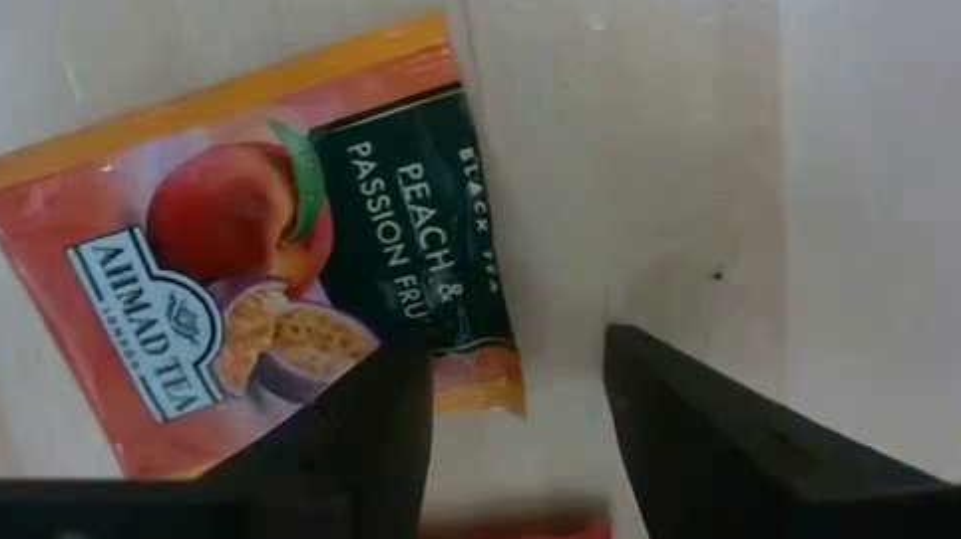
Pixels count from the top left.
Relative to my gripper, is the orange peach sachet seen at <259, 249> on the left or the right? Left
